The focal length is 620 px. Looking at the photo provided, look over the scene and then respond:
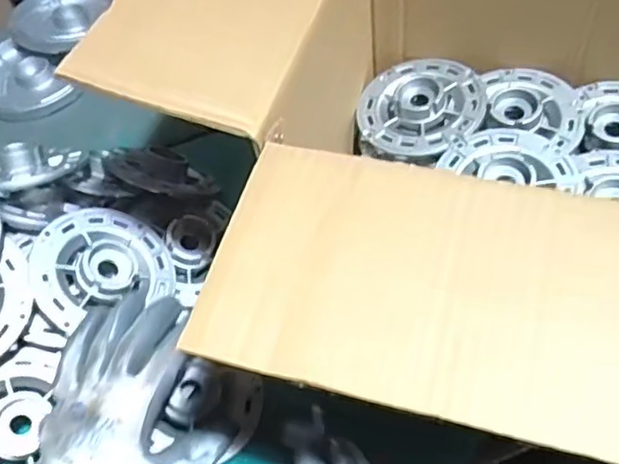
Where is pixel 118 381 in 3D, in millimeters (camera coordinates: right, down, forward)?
(-125, 98, 406)

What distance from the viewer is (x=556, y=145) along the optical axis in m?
0.50

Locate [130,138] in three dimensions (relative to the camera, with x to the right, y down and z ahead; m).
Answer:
(-0.194, -0.101, 0.669)

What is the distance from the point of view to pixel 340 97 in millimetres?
526

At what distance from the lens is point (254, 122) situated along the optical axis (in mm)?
355

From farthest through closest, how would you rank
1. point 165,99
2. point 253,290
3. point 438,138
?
1. point 438,138
2. point 165,99
3. point 253,290

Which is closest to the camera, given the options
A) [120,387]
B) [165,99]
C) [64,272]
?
[165,99]

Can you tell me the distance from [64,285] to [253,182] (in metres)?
0.22

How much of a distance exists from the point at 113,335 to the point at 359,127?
0.893 feet

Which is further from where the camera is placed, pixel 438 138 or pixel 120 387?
pixel 438 138

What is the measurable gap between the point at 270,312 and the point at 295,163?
0.09 metres

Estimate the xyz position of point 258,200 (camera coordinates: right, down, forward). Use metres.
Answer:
(-0.027, -0.016, 0.323)

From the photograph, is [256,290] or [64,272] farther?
[64,272]

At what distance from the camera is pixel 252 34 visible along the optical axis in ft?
1.30

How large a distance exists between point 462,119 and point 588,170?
0.11m

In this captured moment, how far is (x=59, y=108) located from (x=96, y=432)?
43.9 centimetres

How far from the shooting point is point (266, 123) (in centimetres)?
36.1

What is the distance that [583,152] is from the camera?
1.659 feet

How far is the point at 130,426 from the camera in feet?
1.29

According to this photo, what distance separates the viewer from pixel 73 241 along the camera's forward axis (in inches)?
19.11

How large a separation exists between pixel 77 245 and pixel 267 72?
21.9cm

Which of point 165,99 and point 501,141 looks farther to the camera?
point 501,141

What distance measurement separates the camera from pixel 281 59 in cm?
38.3
